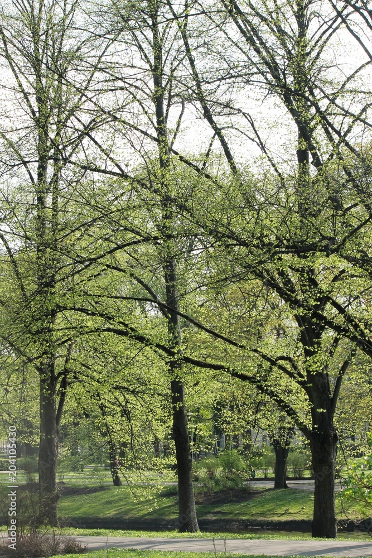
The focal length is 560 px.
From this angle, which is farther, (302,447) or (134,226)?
(302,447)

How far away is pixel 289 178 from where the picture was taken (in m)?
10.3

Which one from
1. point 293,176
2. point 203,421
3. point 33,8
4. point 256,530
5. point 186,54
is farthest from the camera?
point 203,421

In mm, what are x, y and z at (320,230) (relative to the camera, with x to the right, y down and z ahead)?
(2169, -778, 9031)

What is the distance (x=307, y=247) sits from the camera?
8898 millimetres

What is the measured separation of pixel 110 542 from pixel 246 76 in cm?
1049

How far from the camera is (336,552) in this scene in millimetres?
9359

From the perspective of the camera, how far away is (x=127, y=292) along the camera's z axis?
14883 mm

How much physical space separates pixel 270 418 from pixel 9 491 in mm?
7615

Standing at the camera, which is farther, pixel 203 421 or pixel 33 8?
pixel 203 421

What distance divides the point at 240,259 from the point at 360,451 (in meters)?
14.5

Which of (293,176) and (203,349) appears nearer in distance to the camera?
(293,176)

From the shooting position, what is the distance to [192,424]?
17.3 m

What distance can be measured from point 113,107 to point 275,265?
657 cm

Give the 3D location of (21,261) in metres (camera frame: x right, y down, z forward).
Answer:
(-3.67, -0.39, 12.48)

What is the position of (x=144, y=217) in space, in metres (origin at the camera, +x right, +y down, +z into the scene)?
(-0.86, -1.29, 11.68)

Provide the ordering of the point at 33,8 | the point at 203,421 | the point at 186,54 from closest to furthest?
1. the point at 186,54
2. the point at 33,8
3. the point at 203,421

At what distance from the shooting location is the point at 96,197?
11609mm

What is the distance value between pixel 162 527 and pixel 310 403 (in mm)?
14662

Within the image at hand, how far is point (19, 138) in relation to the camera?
1373cm

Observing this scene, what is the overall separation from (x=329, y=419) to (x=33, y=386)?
9.10 m

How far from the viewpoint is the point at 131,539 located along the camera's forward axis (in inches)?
516

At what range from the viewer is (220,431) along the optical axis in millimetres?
34656
